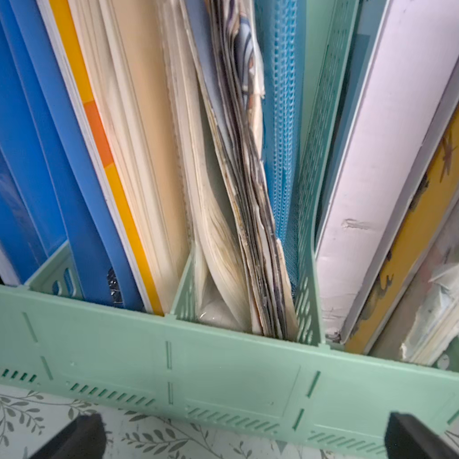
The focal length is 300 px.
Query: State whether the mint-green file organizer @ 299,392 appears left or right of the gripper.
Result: right
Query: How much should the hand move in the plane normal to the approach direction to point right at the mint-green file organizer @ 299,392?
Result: right 3.3 cm, down 4.9 cm
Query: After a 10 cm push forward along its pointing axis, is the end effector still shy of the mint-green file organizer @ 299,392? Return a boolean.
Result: false
